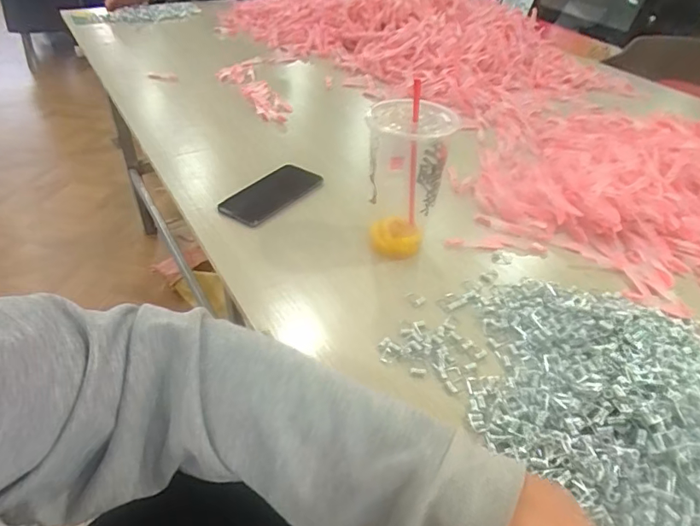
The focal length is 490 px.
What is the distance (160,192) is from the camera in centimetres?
172.7

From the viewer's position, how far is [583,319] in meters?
0.527

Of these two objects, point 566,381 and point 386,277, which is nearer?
point 566,381

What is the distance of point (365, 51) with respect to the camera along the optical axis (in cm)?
139.1

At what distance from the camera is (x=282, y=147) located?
1161mm

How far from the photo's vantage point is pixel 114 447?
1.074ft

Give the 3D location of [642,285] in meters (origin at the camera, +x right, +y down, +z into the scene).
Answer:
(0.371, 0.029, 0.618)

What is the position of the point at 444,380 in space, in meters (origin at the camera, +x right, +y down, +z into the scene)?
(0.093, 0.116, 0.482)

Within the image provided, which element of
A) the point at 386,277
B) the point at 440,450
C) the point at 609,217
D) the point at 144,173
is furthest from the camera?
the point at 144,173

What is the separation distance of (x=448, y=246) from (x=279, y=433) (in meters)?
0.408

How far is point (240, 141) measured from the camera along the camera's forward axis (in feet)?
3.666

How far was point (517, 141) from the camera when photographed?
973mm

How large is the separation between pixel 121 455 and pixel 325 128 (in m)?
1.047

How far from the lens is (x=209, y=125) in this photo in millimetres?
1057

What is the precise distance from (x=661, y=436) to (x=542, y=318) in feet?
0.547

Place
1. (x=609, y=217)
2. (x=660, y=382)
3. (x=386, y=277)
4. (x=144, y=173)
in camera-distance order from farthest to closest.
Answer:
1. (x=144, y=173)
2. (x=609, y=217)
3. (x=386, y=277)
4. (x=660, y=382)

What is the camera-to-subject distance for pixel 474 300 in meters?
0.579

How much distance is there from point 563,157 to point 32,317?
0.794m

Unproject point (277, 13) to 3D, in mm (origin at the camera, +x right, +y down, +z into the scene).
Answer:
(-224, -776, 1513)

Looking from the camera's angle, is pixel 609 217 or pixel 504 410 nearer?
pixel 504 410

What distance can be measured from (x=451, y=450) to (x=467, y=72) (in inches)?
43.61

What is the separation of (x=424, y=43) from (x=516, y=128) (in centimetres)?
45.0
